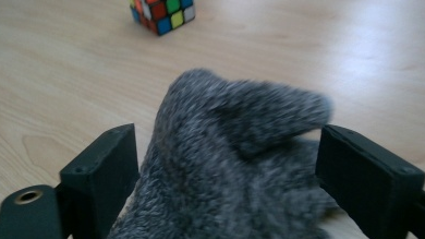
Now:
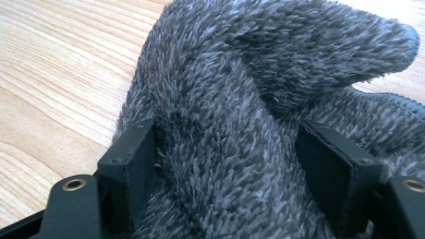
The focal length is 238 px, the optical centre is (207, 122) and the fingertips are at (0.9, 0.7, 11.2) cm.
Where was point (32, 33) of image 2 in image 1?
[77, 100]
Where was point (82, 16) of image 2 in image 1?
[112, 85]
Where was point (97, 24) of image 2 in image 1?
[123, 91]
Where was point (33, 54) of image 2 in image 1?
[78, 116]
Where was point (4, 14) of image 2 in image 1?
[57, 86]
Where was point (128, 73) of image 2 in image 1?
[146, 130]
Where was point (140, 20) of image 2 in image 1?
[153, 86]
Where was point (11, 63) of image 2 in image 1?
[64, 125]
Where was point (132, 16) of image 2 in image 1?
[148, 84]
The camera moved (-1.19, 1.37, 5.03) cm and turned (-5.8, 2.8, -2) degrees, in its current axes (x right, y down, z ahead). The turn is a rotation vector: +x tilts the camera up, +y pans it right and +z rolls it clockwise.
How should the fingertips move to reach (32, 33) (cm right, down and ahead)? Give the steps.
Same point in image 1: (77, 100)
Lens distortion: small
Corrected for the turn = (77, 100) rotated by (5.8, -2.8, 2) degrees = (61, 69)
Shift in y = 69 − 33 = 36 px
Pixels from centre = 69 − 122 = -53 px
Depth = (focal length × move down − pixels from centre × move ahead) / shift = (238 × 1.37 − (-53) × 5.03) / 36 = (326.06 − (-266.59)) / 36 = 592.65 / 36 = 16.5 cm
Right of the camera ≈ -12.3 cm
Down from the camera ≈ -6.2 cm
Offset = (right, down, depth) − fingertips = (-12.3, -6.2, 16.5) − (0.9, 0.7, 11.2) = (-13.2, -6.9, 5.3) cm
Would the fingertips close on that exact spot? no
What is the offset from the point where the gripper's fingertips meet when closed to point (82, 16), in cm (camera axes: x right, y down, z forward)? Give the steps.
Same point in image 1: (112, 85)
Lens distortion: small
Corrected for the turn = (112, 85) rotated by (5.8, -2.8, 2) degrees = (98, 55)
Shift in y = 55 − 16 = 39 px
Pixels from centre = 55 − 122 = -67 px
Depth = (focal length × move down − pixels from centre × move ahead) / shift = (238 × 1.37 − (-67) × 5.03) / 39 = (326.06 − (-337.01)) / 39 = 663.07 / 39 = 17.0 cm
Right of the camera ≈ -9.1 cm
Down from the camera ≈ -7.6 cm
Offset = (right, down, depth) − fingertips = (-9.1, -7.6, 17.0) − (0.9, 0.7, 11.2) = (-10.0, -8.3, 5.8) cm
Would the fingertips close on that exact spot? no
